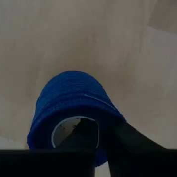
Q: Give me the in-plane correction for aiming the gripper at the bandage located at (71, 111). (in centimetres)
A: 1.7 centimetres left and 1.7 centimetres up to line up with the bandage located at (71, 111).
